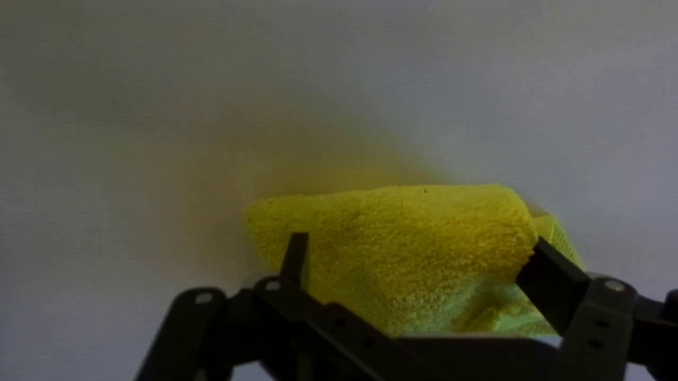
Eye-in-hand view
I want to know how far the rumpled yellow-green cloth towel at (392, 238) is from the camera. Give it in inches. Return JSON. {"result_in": 6.1}
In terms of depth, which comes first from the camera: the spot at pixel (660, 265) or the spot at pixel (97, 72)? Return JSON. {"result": "spot at pixel (97, 72)"}
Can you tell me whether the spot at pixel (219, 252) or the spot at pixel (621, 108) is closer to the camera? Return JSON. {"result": "spot at pixel (621, 108)"}
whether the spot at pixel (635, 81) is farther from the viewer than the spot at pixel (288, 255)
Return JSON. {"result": true}
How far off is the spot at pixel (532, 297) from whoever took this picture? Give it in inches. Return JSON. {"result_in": 5.8}
